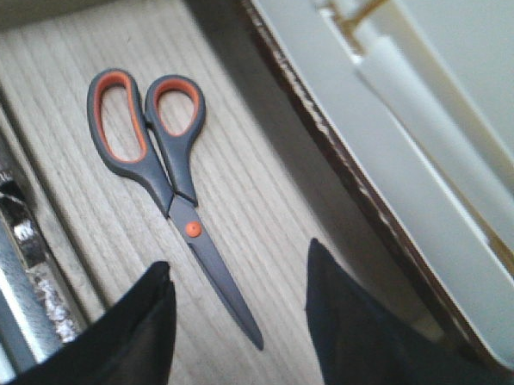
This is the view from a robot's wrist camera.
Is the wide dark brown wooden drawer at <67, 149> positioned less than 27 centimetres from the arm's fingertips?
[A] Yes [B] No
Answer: [A]
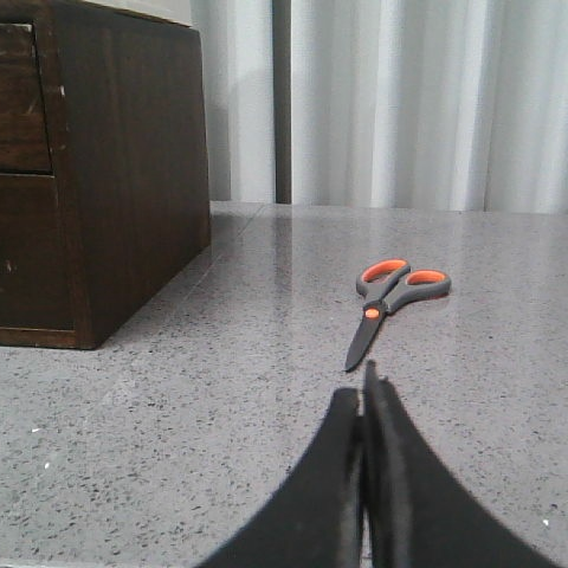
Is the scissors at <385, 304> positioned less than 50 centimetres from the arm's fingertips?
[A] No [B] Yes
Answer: [B]
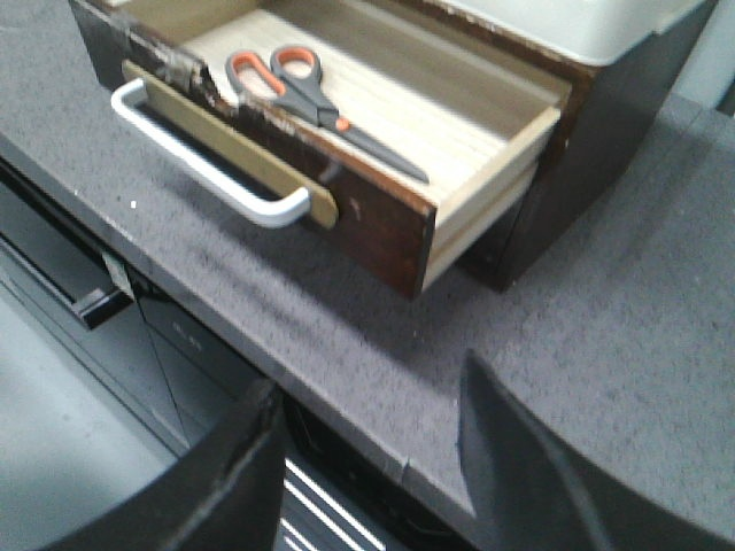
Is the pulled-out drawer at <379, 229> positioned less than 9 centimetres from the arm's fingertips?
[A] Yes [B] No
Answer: [B]
